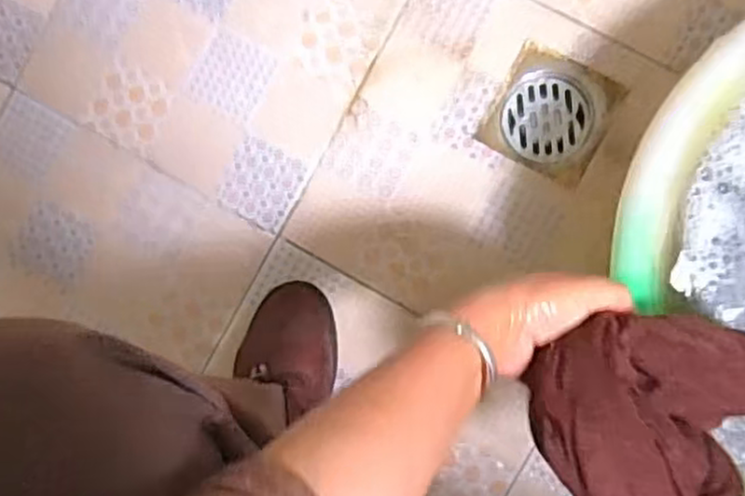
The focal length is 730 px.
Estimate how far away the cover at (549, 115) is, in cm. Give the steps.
Endpoints: (579, 62), (522, 166)
True size: about 10.6 cm
Size in the image = sqrt((579 - 522)^2 + (166 - 62)^2) = 119 px
Depth = focal length * true size / size in the image = 730 * 10.6 / 119 = 65.0 cm
